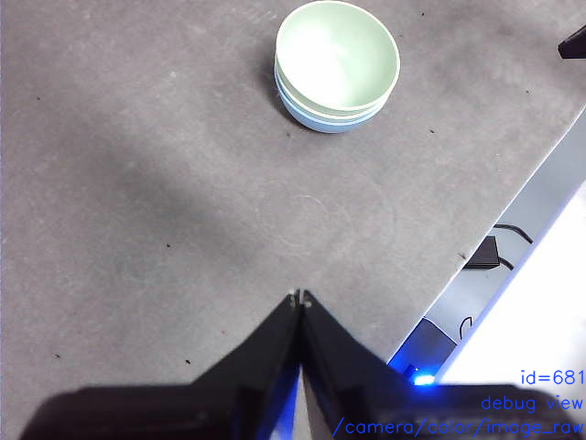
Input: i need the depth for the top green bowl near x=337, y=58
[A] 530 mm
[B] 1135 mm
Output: A
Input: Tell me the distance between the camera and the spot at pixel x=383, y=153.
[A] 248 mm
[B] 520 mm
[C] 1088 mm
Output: B
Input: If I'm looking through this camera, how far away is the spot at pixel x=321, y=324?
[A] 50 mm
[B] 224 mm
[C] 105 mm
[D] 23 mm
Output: C
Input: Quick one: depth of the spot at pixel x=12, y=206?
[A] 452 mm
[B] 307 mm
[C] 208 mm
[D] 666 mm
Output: A
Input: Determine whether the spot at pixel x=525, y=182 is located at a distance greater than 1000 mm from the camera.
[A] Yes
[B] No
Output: B
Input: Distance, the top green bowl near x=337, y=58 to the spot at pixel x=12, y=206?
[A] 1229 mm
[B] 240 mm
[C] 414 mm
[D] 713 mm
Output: C
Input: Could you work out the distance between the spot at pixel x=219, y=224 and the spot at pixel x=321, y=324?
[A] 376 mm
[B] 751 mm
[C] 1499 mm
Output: A
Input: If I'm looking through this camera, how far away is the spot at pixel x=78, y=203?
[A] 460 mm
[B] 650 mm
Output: A
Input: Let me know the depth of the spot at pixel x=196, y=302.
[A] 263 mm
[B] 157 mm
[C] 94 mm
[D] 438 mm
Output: D
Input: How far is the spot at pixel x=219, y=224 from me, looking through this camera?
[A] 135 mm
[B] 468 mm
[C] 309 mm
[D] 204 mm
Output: B
